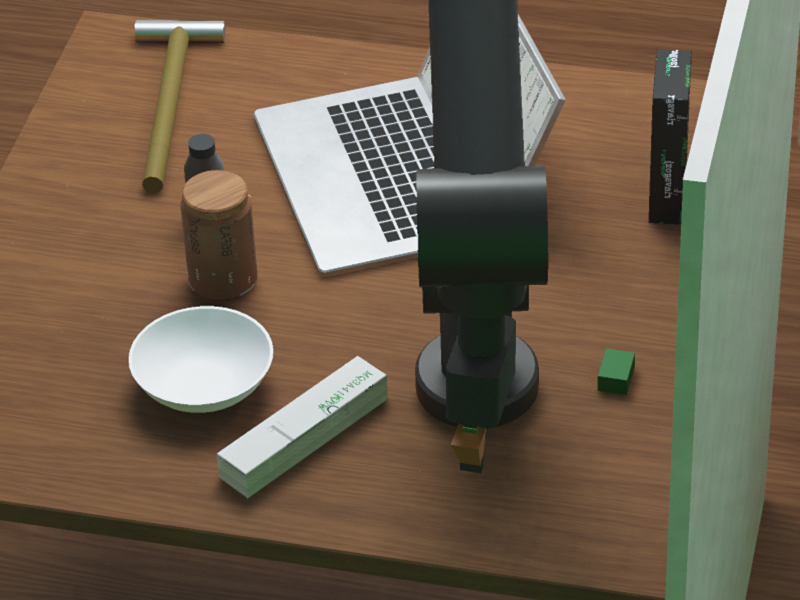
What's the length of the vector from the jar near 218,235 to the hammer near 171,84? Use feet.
1.3 feet
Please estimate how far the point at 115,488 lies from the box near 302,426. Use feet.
0.7 feet
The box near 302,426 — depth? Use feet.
9.9 feet
